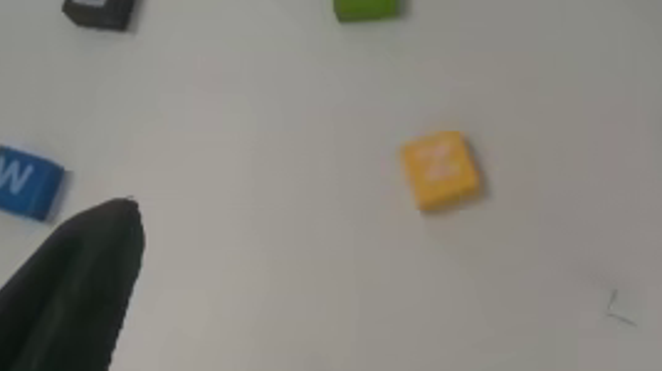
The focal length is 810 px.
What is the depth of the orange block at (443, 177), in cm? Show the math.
Physical size ≈ 3.1 cm
Opposite edges: (429, 138), (452, 200)
Size in pixels = √((452 - 429)² + (200 - 138)²) = 66 px
Distance = focal length × physical size / size in pixels = 810 × 3.1 / 66 = 38.0 cm
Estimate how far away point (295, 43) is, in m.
0.399
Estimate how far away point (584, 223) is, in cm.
36.5
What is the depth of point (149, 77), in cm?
40.5
